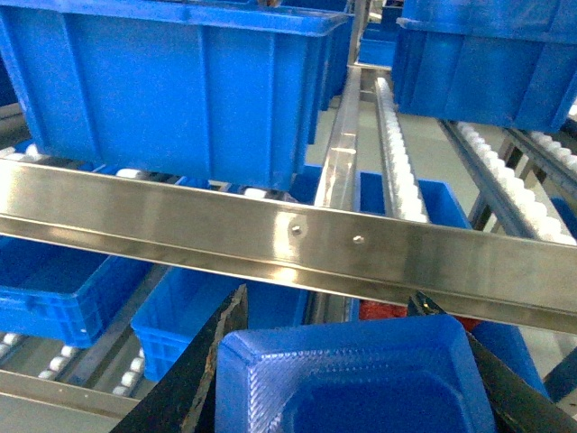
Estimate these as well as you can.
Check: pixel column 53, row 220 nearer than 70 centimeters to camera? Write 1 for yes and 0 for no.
1

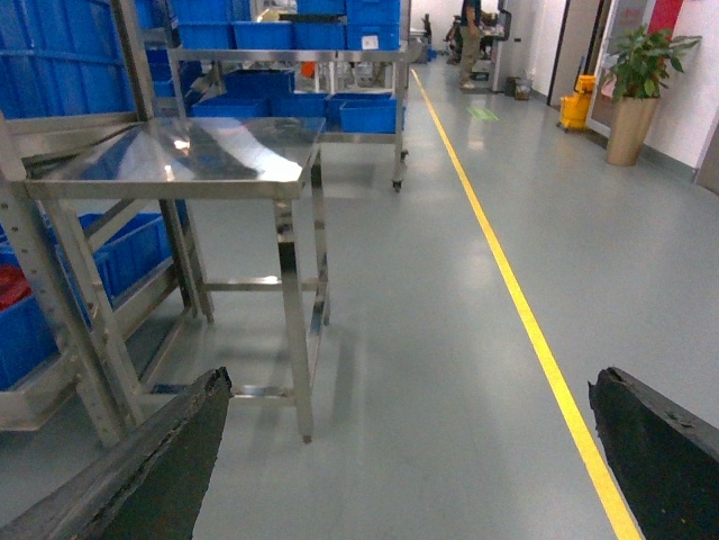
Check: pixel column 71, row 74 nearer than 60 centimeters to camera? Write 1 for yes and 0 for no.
0

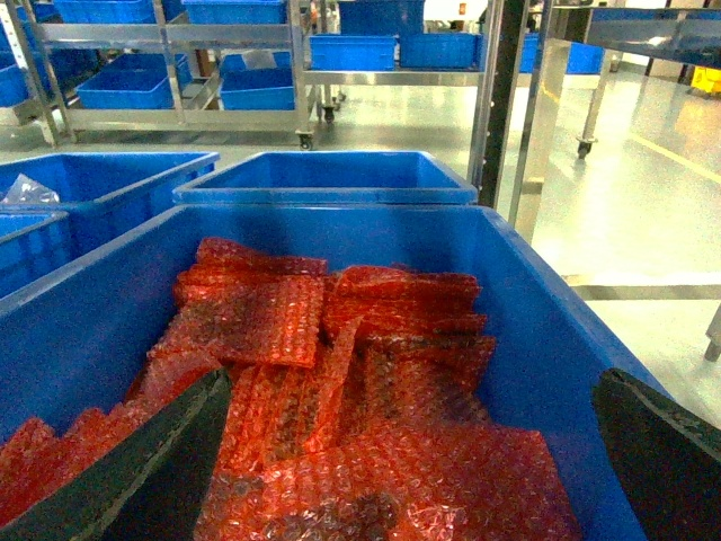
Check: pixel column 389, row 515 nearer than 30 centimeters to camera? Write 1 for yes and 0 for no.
1

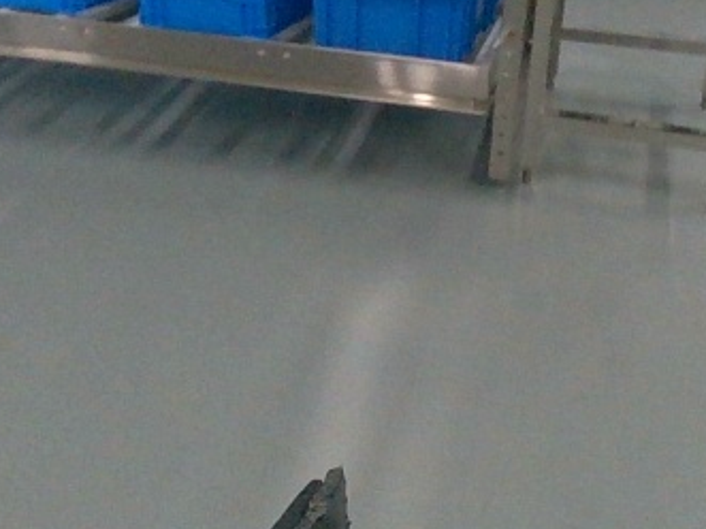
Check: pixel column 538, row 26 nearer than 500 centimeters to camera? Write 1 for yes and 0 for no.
1

